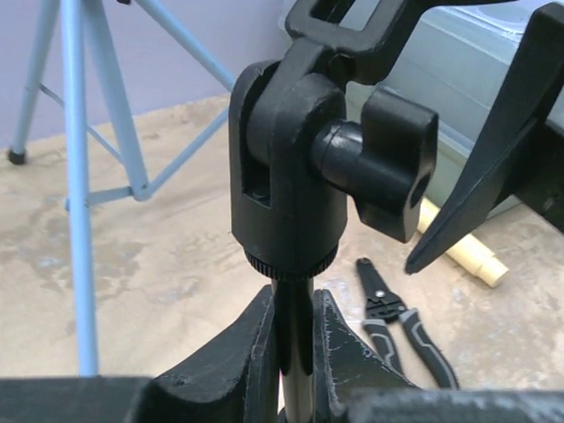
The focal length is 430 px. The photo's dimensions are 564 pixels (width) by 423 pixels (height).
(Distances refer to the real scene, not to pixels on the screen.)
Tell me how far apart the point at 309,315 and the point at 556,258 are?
464mm

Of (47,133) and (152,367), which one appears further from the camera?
(47,133)

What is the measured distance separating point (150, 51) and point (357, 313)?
0.469 metres

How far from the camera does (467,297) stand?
41.4 cm

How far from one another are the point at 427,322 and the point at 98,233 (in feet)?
1.161

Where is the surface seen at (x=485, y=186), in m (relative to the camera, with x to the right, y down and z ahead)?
(0.091, -0.011, 0.186)

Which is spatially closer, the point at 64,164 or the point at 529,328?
the point at 529,328

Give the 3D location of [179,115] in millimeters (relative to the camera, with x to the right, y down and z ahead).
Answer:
(-152, -144, 672)

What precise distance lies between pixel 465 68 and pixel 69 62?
33.5cm

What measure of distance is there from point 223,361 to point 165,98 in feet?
2.140

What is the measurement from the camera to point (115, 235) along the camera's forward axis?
1.578ft

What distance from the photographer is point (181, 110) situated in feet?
2.239

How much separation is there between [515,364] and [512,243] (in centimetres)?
15.9

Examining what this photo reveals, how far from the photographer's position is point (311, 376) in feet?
0.359

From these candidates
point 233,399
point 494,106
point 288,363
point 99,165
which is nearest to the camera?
point 233,399

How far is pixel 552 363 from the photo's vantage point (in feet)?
1.179

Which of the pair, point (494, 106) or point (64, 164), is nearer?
point (494, 106)

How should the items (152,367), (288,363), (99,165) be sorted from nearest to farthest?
(288,363), (152,367), (99,165)

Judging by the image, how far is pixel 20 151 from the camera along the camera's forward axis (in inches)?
21.78

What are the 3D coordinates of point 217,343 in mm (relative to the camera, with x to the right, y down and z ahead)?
(-14, 28, 94)

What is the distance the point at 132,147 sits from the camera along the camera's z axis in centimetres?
43.0

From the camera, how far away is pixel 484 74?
387mm

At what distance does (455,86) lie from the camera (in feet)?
1.372
